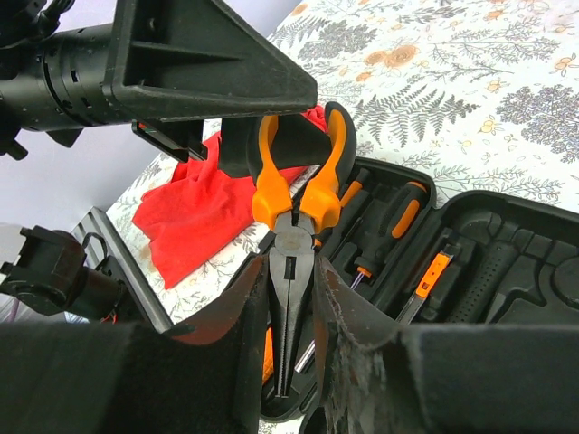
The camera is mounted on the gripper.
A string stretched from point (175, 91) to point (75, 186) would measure 670 millimetres.
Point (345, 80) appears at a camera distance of 523 millimetres.
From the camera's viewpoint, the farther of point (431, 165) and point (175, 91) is point (431, 165).
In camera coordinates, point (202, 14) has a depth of 155 millimetres.
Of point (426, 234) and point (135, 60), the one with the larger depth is point (426, 234).
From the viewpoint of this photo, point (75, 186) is 696 millimetres away.
